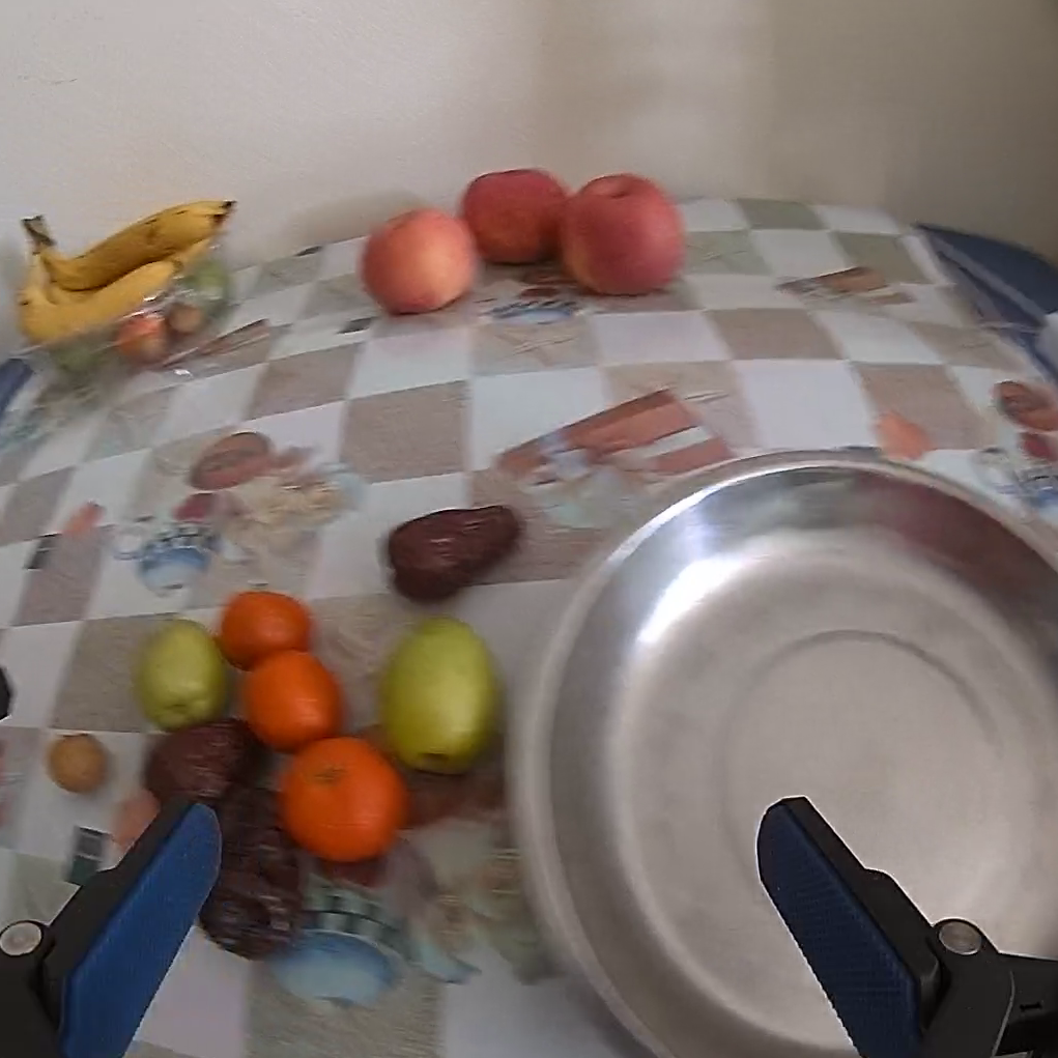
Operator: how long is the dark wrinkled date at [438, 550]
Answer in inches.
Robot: 2.1 inches
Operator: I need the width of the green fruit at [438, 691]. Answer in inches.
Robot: 1.5 inches
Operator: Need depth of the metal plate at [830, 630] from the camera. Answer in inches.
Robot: 8.5 inches
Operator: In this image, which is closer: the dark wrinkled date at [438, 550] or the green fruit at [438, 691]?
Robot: the green fruit
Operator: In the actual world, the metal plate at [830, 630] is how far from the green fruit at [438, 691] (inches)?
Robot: 5.8 inches
